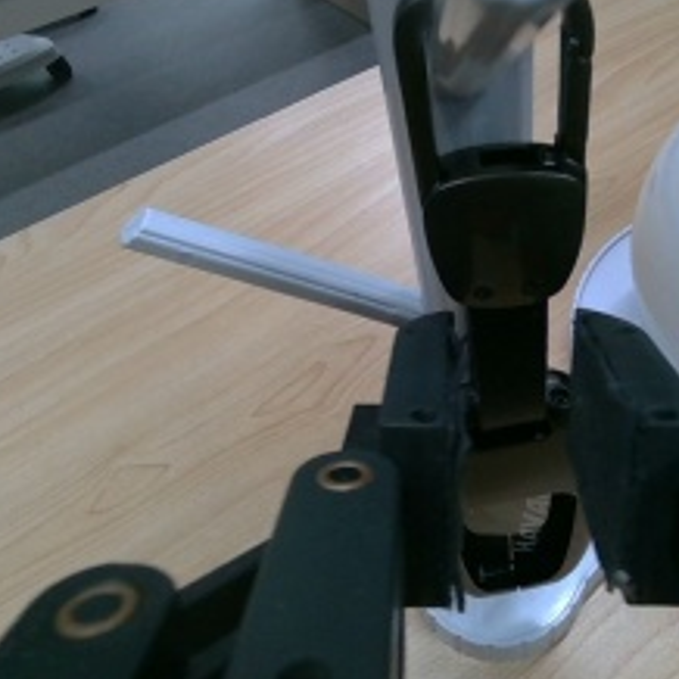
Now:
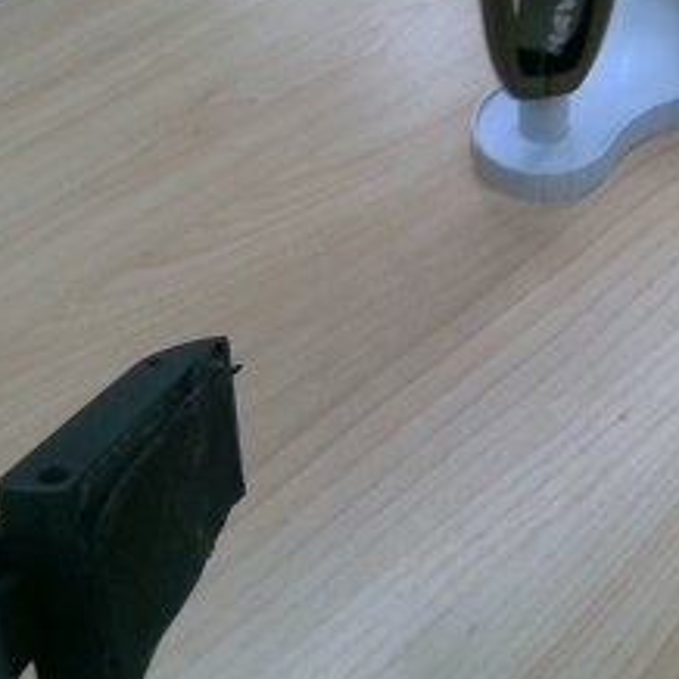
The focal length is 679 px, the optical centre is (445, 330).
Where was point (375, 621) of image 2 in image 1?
out of view
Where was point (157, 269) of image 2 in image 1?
out of view
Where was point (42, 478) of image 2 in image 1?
on the gripper
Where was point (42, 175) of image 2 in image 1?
out of view
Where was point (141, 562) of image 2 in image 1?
on the gripper
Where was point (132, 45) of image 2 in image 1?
[42, 371]
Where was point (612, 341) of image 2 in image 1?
out of view
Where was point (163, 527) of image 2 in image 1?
on the gripper
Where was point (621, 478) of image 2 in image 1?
out of view
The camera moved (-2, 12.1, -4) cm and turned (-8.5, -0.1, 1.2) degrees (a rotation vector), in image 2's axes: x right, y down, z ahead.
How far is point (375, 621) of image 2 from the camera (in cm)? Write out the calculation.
In image 1: out of view, so can't triangulate
Depth by eye ≈ 19.2 cm
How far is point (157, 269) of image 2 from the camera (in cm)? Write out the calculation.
In image 1: out of view, so can't triangulate
Depth by eye ≈ 26.2 cm
